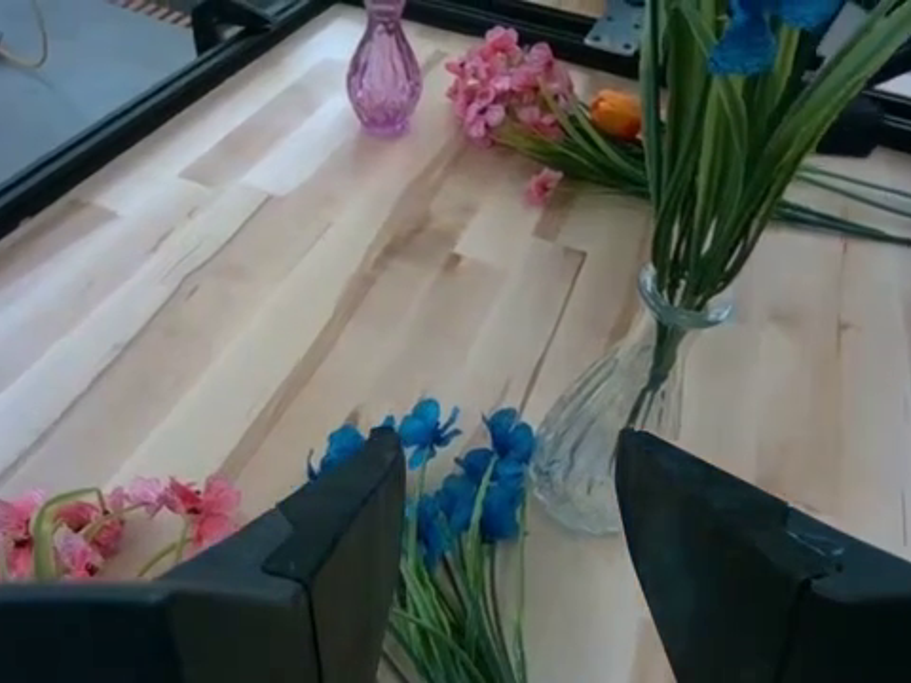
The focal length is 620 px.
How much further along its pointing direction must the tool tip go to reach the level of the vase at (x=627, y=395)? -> 14.4 centimetres
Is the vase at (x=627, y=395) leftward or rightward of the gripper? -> right
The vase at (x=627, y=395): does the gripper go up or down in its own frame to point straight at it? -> down
